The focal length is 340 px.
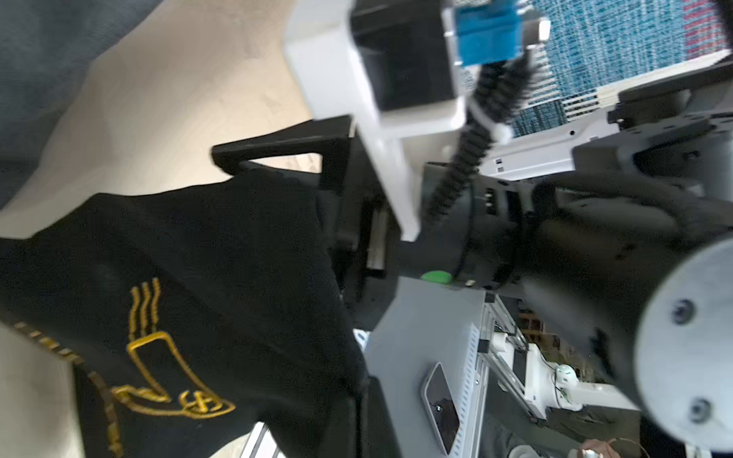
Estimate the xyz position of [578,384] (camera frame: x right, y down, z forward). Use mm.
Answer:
(584, 398, 980)

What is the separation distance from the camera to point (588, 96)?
67.0 cm

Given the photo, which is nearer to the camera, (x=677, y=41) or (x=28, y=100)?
(x=28, y=100)

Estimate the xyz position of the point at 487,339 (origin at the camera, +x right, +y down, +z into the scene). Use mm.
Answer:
(291, 246, 846)

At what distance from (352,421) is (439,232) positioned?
94mm

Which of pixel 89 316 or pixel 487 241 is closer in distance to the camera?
pixel 487 241

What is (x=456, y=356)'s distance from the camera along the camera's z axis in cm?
71.6

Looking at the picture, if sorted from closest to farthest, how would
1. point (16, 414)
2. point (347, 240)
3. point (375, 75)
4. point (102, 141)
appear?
point (375, 75) → point (347, 240) → point (16, 414) → point (102, 141)

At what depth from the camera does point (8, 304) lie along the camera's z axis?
0.207 meters

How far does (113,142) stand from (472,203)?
1.004 ft

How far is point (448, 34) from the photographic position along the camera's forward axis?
0.257 feet

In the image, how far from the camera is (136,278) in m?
0.178

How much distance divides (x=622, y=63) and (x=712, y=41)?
0.120 m

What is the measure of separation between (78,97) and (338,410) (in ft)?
1.089

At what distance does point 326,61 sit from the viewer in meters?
0.088

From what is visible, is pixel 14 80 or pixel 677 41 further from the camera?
pixel 677 41

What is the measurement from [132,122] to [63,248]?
14.8cm

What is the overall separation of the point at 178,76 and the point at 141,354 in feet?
0.886

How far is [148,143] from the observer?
311 millimetres

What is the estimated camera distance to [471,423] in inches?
29.11

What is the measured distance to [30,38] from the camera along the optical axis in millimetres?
197

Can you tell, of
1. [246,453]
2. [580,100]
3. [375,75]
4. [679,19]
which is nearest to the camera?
[375,75]

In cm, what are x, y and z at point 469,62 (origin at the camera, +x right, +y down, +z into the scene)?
(2.6, -4.0, 8.4)
